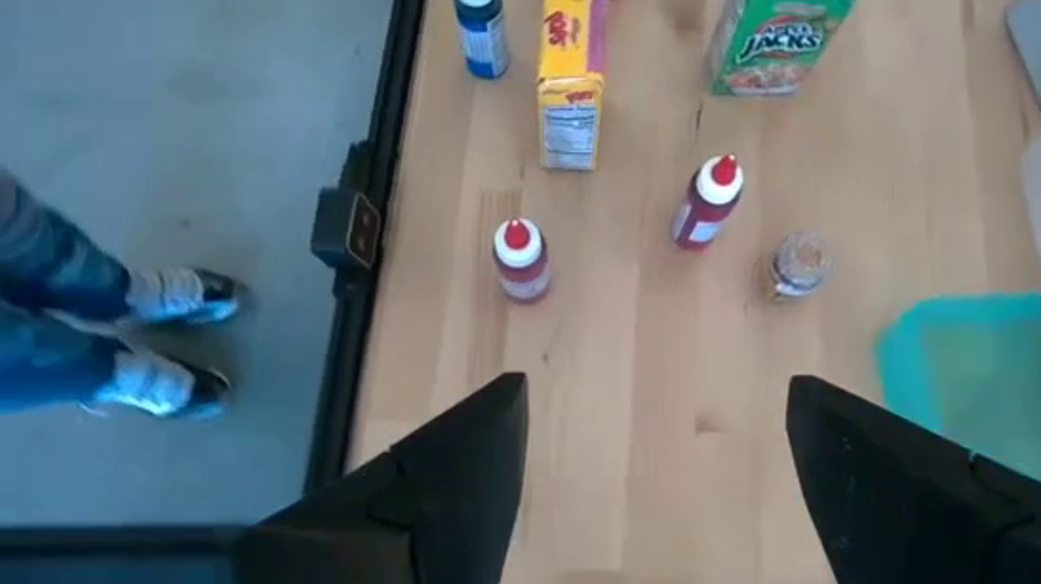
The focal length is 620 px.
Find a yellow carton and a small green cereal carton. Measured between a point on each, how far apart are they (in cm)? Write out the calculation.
Yellow carton: at (577, 6), depth ≈ 38.0 cm
Small green cereal carton: at (788, 4), depth ≈ 41.2 cm
Gap in the image plane ≈ 14.1 cm
Depth gap = 41.2 - 38.0 = 3.2 cm
Straight-line distance = √(gap in the image plane² + depth gap²) = √(14.1² + 3.2²) = 14.5 cm
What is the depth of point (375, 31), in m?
1.47
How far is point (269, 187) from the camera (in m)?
1.35
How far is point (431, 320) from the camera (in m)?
0.45
